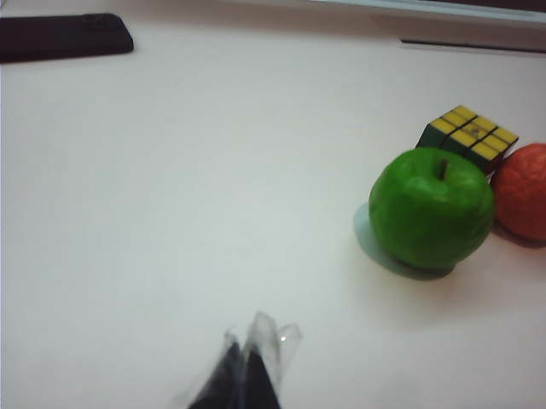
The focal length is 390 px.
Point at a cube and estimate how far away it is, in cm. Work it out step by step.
Position in the image: (461, 132)
Edges: (431, 122), (502, 157)
Apparent span = √((502 − 431)² + (157 − 122)²) = 79 px
True span ≈ 6.2 cm
Depth = focal length × true span / apparent span = 390 × 6.2 / 79 = 30.6 cm
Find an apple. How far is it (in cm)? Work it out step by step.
Position in the image: (431, 208)
Edges: (380, 174), (482, 242)
Apparent span = √((482 − 380)² + (242 − 174)²) = 123 px
True span ≈ 7.6 cm
Depth = focal length × true span / apparent span = 390 × 7.6 / 123 = 24.1 cm
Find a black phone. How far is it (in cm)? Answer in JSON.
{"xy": [29, 38], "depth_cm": 39.5}
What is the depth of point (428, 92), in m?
0.477
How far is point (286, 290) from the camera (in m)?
0.253
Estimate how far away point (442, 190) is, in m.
0.237
